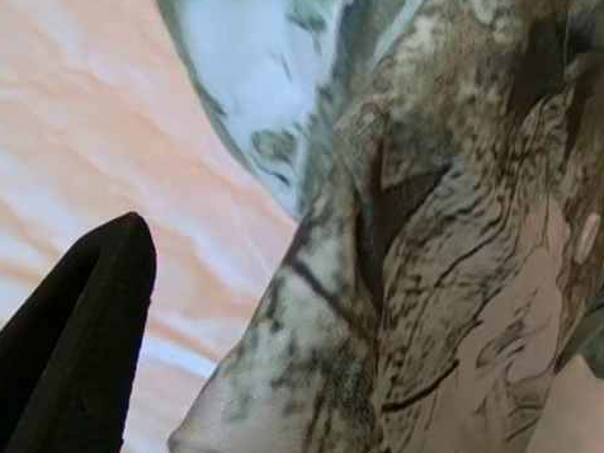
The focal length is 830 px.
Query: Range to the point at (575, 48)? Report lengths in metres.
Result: approx. 0.115 meters
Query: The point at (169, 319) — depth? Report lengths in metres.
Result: approx. 0.553 meters
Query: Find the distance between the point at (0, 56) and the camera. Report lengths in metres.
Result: approx. 0.691 meters
